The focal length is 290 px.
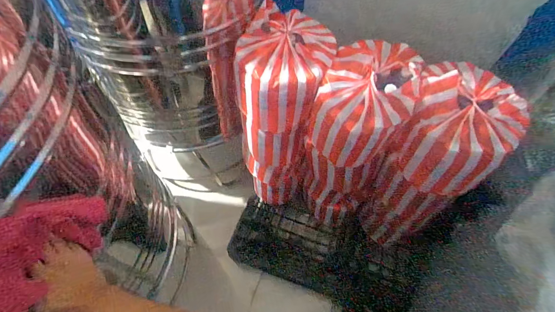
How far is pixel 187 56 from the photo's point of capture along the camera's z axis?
3.334 ft

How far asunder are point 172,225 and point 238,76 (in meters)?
0.573

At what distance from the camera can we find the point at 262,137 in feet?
3.326

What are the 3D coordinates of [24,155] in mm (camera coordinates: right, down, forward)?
(-344, 0, 394)

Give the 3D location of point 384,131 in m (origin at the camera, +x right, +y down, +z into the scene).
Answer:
(0.287, -0.067, 0.777)

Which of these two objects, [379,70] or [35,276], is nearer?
[35,276]

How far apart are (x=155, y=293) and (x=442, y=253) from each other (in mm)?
916

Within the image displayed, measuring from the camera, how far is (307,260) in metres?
1.385

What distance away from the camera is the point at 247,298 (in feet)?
4.485

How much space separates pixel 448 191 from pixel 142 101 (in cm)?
107.6

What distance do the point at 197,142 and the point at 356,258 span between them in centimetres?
88.0

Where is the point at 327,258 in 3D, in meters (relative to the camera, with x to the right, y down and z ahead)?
(0.231, 0.474, 1.343)

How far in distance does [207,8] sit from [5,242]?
2.421 ft

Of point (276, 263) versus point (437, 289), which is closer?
point (437, 289)

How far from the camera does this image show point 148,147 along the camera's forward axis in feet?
5.218

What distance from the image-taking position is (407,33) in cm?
93.6

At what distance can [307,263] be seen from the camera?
1.382 meters

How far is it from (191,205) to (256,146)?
0.814m

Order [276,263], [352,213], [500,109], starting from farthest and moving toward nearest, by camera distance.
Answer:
[276,263] > [352,213] > [500,109]

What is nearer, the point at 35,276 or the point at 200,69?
the point at 35,276

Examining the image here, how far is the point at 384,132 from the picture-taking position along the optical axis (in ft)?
2.567

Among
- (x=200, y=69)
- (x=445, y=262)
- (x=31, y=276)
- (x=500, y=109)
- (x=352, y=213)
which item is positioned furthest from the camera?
(x=352, y=213)

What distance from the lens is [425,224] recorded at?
0.945m
